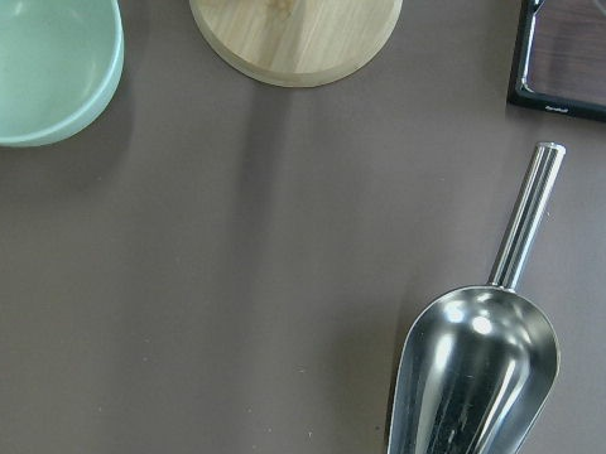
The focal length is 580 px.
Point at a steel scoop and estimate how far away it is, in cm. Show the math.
Pixel: (477, 371)
Edge pixels: (440, 297), (558, 352)
Size in the image = √((558 − 440)² + (352 − 297)²) = 130 px
True size ≈ 8.0 cm
Distance = focal length × true size / size in the image = 580 × 8.0 / 130 = 35.7 cm
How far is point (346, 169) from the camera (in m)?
0.41
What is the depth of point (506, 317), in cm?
36.9
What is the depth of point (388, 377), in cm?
39.8
